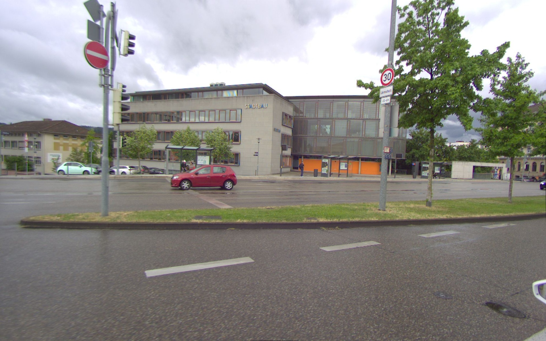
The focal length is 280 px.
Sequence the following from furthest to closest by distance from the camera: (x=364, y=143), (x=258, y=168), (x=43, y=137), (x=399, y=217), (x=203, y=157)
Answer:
(x=43, y=137)
(x=364, y=143)
(x=258, y=168)
(x=203, y=157)
(x=399, y=217)

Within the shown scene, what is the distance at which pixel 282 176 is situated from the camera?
30323 mm

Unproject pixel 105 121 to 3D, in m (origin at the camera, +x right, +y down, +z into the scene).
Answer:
(-4.23, -1.22, 6.99)

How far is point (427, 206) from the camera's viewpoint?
10567 mm

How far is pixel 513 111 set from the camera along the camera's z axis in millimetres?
13286

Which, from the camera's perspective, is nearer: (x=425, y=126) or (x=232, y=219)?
(x=232, y=219)

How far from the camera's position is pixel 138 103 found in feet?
166

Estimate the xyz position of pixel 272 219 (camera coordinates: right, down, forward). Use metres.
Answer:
(-0.08, 1.19, 7.31)

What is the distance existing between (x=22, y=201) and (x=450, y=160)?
58.3 m

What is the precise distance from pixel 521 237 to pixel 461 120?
4275 mm

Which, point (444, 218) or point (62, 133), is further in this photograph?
point (62, 133)

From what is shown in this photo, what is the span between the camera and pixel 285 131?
1819 inches

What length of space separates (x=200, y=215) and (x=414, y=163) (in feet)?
197

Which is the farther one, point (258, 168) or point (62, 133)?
point (62, 133)

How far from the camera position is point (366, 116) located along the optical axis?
50123 millimetres

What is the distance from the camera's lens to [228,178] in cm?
1755

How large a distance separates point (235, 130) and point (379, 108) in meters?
34.6

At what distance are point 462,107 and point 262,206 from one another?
7460 mm

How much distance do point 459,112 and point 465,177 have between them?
4495 cm

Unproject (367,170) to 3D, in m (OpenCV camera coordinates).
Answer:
(17.24, -0.44, 52.25)

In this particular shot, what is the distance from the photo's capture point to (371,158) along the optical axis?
58.1 meters

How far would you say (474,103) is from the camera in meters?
10.2

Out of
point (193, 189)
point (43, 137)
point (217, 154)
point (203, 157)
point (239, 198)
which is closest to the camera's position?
point (239, 198)
